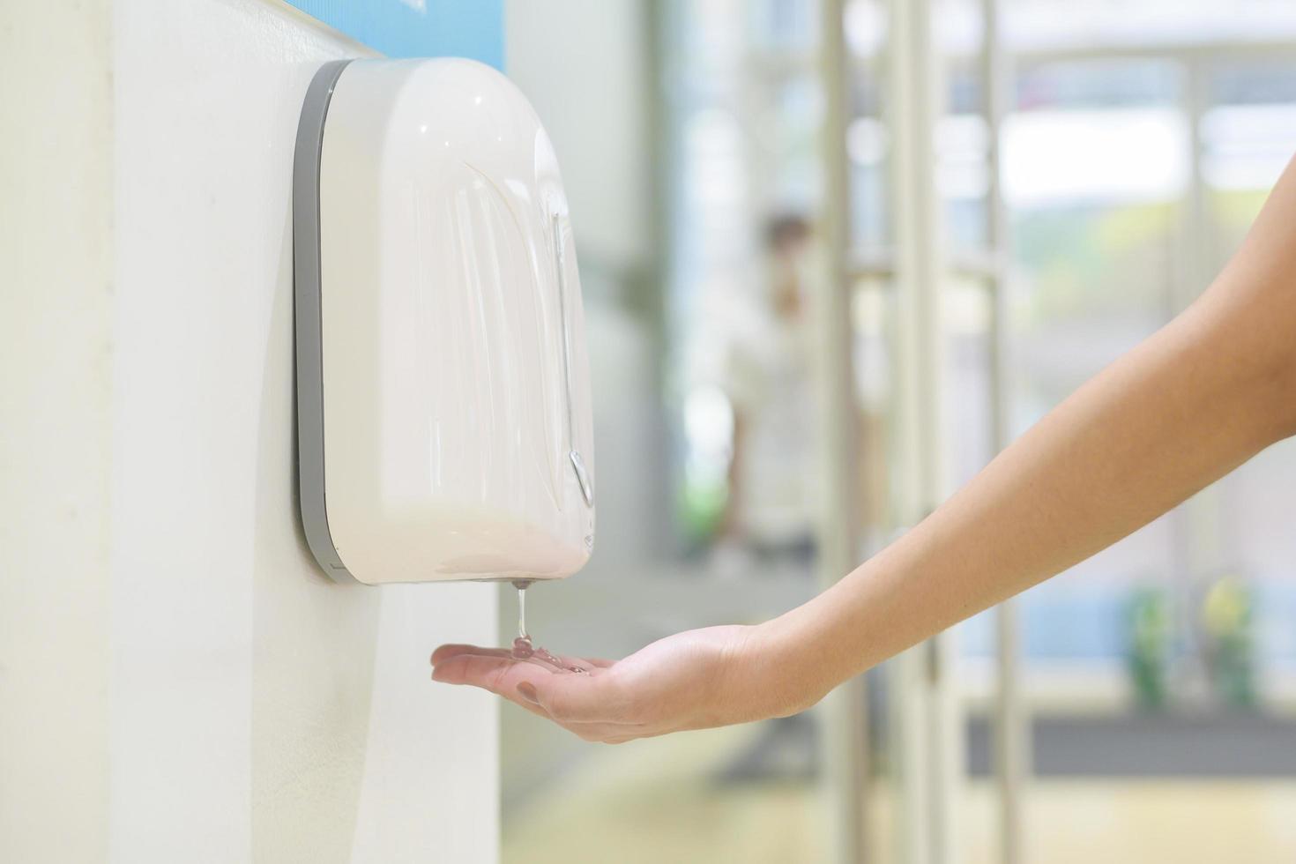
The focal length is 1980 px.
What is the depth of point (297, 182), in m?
0.964
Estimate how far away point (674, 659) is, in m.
1.009
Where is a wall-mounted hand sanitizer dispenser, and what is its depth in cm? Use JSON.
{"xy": [437, 331], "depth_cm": 94.8}
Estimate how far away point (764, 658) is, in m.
1.010
